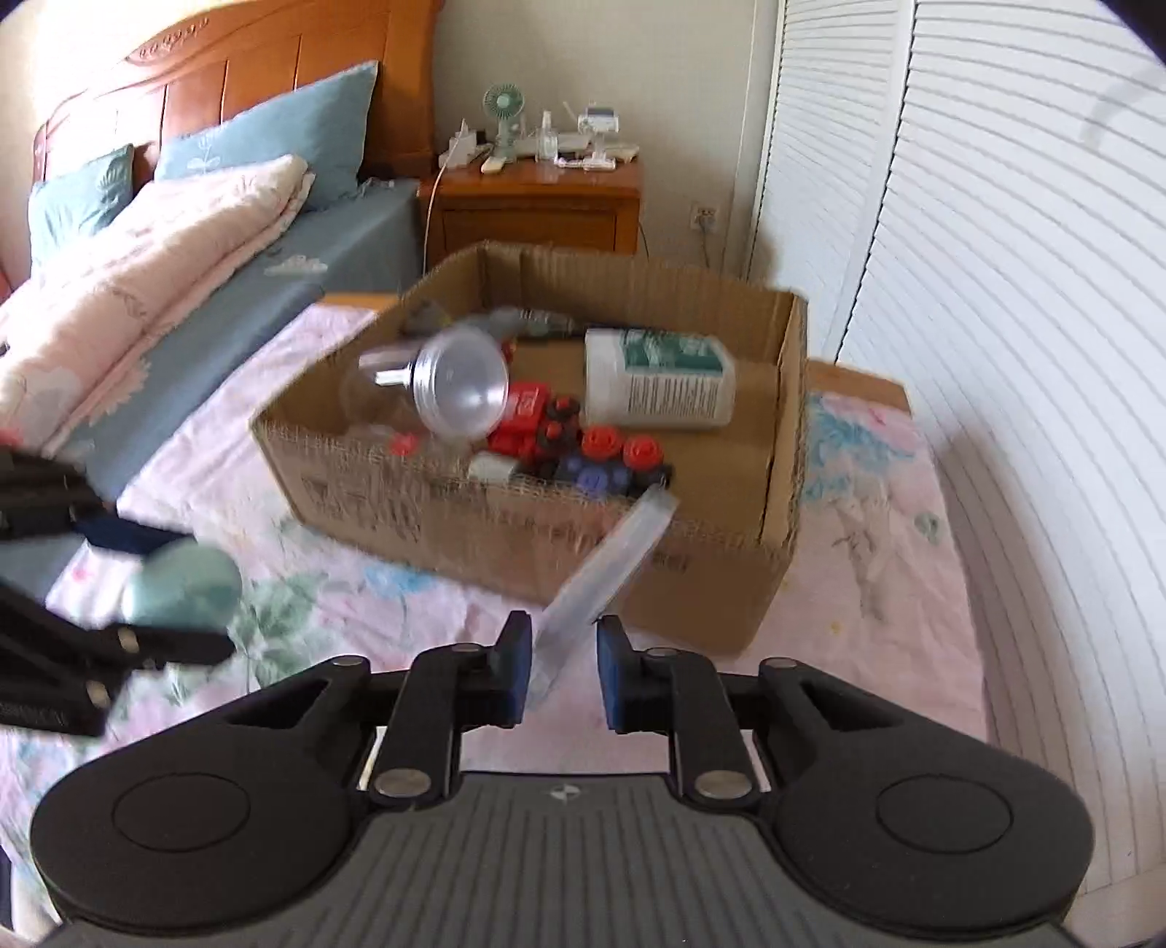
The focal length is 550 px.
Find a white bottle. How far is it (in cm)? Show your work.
Position in the image: (659, 379)
Endpoints: (586, 378), (735, 381)
Size in the image = sqrt((735 - 586)**2 + (381 - 378)**2) = 149 px
Physical size ~ 8.2 cm
Depth = focal length * physical size / size in the image = 550 * 8.2 / 149 = 30.3 cm
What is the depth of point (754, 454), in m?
0.297
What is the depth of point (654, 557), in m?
0.198
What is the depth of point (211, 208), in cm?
76.6
